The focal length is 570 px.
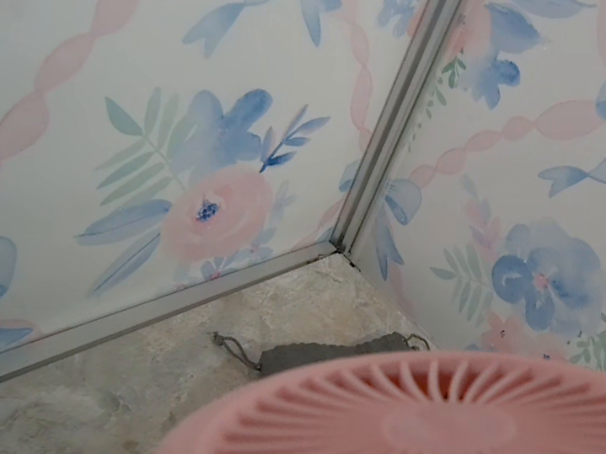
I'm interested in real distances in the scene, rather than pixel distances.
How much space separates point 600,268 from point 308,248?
1.280 feet

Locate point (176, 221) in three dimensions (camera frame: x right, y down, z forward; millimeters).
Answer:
(-117, -3, 620)

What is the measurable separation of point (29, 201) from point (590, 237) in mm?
545

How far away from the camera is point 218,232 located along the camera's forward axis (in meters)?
0.677

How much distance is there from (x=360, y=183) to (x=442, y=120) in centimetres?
14.6

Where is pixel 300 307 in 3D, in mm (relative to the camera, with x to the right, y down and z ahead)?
(4, 91, 700)

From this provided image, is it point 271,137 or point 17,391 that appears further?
point 271,137

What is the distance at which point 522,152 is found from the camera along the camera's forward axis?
0.649 metres

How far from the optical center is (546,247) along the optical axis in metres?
0.647

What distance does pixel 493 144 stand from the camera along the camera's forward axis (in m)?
0.674

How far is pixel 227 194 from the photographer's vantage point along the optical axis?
650mm

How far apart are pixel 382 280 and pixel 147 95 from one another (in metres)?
0.452

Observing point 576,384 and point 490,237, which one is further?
point 490,237

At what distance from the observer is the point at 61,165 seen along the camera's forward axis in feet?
1.645

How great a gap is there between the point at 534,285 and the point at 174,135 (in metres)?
0.439

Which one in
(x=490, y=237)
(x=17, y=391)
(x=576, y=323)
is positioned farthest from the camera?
(x=490, y=237)

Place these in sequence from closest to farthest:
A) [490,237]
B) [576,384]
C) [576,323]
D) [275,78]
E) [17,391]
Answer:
[576,384], [17,391], [275,78], [576,323], [490,237]

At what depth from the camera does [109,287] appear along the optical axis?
615mm

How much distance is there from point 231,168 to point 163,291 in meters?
0.149

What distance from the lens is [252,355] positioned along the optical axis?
62.4 cm

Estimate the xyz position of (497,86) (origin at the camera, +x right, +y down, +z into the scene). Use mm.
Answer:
(238, -160, 656)

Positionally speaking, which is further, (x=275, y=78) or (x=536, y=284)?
(x=536, y=284)

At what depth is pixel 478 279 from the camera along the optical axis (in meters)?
0.729
